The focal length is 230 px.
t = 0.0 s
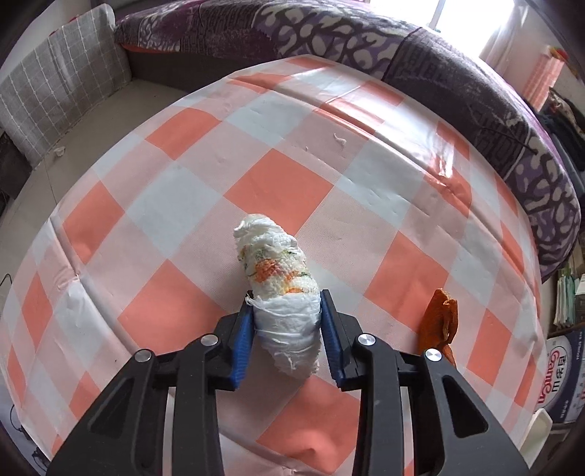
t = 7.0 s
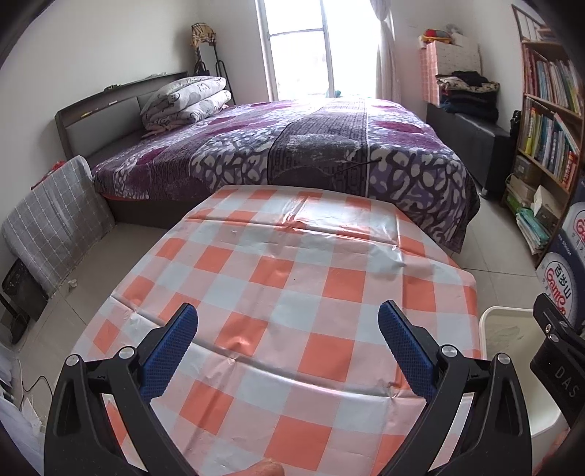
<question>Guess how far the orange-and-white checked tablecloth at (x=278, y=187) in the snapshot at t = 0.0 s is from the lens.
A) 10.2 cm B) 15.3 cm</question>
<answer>B</answer>
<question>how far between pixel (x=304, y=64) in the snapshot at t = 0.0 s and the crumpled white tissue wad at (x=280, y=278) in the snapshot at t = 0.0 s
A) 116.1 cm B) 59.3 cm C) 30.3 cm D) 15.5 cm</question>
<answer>C</answer>
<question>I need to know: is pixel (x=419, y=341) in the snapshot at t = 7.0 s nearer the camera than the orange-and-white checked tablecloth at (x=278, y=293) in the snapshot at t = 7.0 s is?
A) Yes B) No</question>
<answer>A</answer>
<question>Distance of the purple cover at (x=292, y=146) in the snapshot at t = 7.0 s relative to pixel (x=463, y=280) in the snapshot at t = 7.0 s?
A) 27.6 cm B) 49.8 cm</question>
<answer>B</answer>
